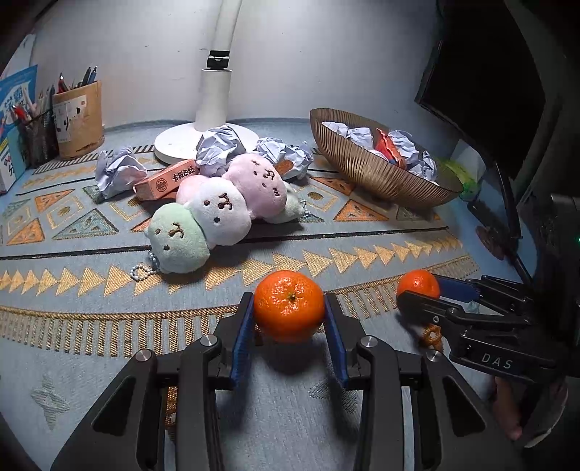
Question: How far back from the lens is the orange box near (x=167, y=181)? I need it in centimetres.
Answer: About 17.6 centimetres from the camera.

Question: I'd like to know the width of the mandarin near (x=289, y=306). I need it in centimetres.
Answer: It measures about 3.5 centimetres.

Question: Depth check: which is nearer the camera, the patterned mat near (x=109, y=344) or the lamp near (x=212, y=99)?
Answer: The nearer one is the patterned mat.

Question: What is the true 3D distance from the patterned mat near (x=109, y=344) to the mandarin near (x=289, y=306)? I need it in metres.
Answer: Estimated: 0.118 metres.

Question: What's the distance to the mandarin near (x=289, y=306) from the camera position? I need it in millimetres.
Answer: About 101 millimetres.

